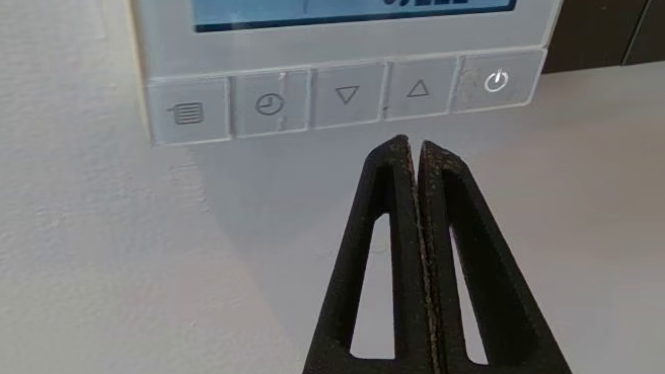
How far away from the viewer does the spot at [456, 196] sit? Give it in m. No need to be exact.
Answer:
The depth of the spot at [456, 196] is 0.11 meters.
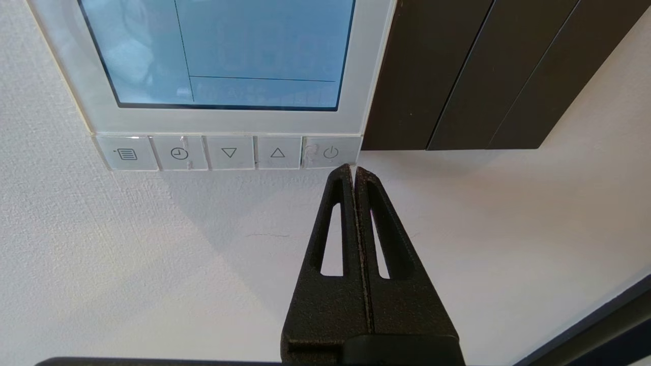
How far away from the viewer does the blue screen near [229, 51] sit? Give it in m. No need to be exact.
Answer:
The depth of the blue screen near [229, 51] is 0.09 meters.
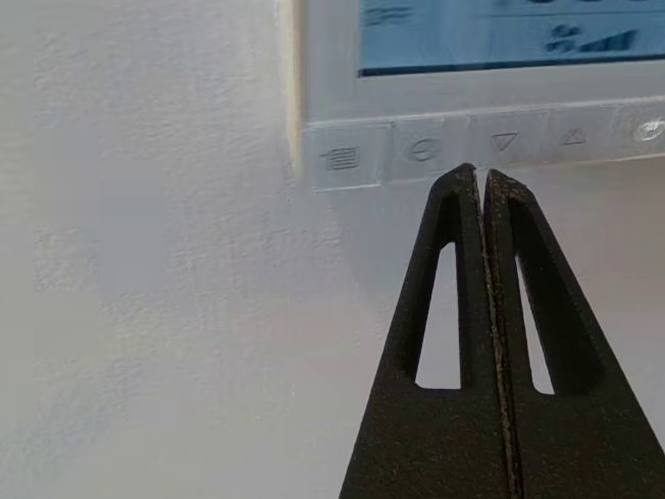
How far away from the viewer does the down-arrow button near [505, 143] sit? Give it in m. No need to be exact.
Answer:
The depth of the down-arrow button near [505, 143] is 0.13 meters.
